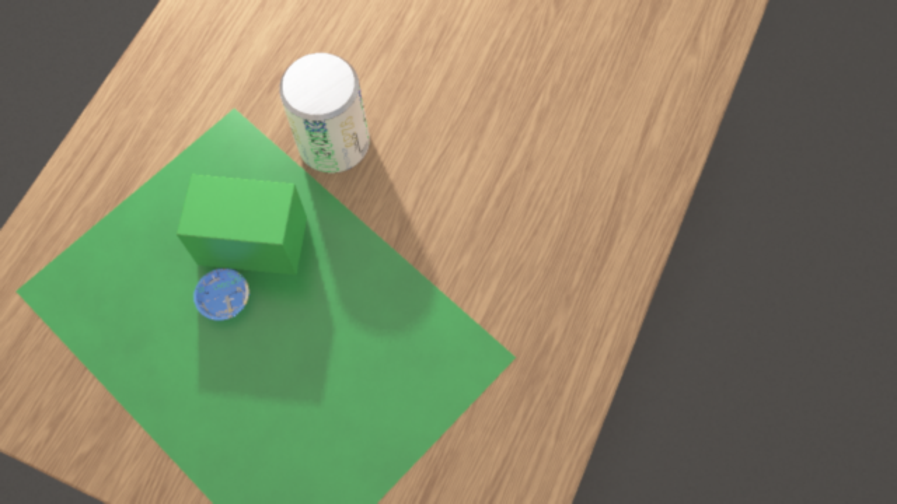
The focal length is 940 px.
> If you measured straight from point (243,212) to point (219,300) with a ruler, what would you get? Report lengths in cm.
10
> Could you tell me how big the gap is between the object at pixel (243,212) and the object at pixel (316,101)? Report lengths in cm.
5
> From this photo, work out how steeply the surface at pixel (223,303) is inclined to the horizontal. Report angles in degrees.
0
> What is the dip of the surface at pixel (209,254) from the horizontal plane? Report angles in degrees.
90
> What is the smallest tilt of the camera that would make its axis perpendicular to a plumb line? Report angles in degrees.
67
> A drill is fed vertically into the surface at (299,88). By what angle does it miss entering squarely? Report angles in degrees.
0
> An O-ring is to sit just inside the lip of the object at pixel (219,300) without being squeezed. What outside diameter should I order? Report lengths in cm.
5
